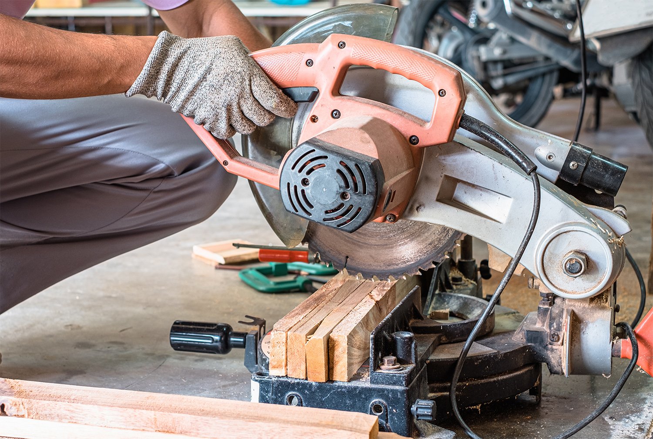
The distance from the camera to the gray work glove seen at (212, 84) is 1.23 meters.
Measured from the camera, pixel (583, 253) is 1.20 meters away.
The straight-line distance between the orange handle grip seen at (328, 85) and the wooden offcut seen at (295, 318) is 0.27 meters.
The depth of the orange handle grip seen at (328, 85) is 1.21 meters.
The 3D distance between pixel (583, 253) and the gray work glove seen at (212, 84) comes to 0.45 meters.
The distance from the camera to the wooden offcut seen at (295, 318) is 1.28 meters.
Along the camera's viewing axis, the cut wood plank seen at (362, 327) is 1.25 meters out.
